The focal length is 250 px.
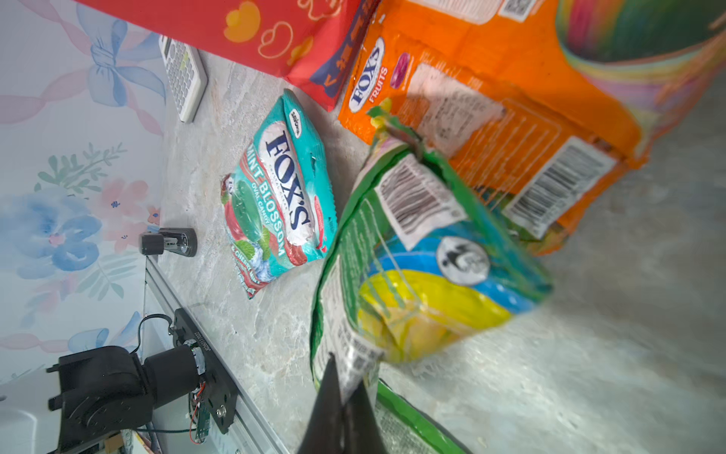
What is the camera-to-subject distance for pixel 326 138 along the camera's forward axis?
20.9 centimetres

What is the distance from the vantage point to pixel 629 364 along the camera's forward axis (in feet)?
0.347

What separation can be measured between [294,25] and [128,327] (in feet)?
2.395

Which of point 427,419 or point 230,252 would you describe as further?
point 230,252

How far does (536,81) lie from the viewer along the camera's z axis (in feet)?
0.313

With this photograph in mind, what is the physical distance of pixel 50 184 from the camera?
0.427m

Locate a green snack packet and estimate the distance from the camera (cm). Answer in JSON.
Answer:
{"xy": [412, 256], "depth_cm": 7.0}

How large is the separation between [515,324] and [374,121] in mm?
129

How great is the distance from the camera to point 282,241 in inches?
8.09

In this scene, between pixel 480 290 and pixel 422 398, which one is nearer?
pixel 480 290

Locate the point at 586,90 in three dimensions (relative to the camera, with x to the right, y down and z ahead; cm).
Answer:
(8.4, -4.4, 8.7)

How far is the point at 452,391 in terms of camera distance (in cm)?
15.2

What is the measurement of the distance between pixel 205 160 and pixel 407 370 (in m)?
0.346

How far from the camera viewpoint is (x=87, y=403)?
0.261m

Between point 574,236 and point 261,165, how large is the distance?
203 millimetres

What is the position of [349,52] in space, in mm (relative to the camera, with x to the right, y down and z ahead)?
(4, -104, 161)

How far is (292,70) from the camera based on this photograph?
158mm

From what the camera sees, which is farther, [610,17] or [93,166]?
[93,166]
